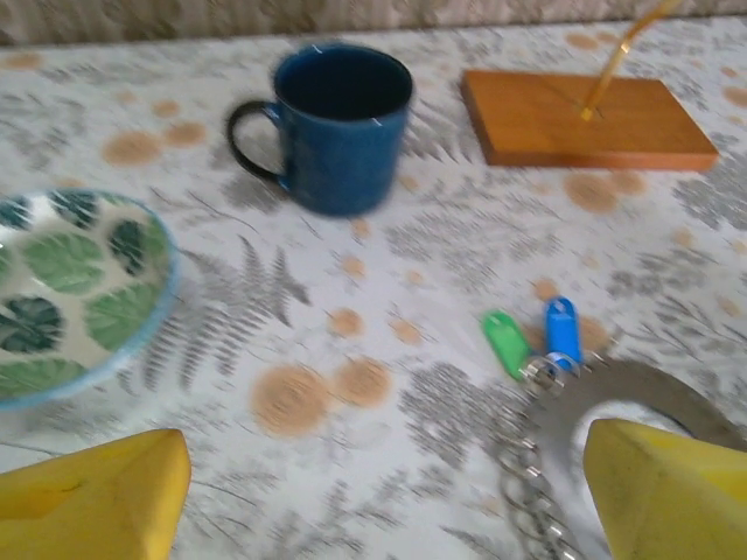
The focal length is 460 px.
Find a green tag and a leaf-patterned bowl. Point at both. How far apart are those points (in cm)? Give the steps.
Green tag: at (509, 344), depth ≈ 27.8 cm
Leaf-patterned bowl: at (86, 256), depth ≈ 26.0 cm
Difference across the image ≈ 25.4 cm
Depth difference = 27.8 - 26.0 = 1.8 cm
Total distance = √(difference across the image² + depth difference²) = √(25.4² + 1.8²) = 25.5 cm
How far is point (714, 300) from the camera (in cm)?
32.1
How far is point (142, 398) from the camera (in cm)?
23.9
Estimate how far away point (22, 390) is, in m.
0.221
